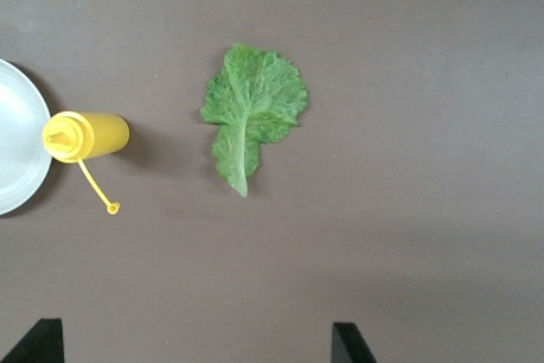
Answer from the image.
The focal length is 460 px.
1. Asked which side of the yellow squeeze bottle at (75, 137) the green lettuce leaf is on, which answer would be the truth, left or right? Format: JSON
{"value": "right"}
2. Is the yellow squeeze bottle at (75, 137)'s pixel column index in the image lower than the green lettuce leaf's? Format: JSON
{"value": "yes"}
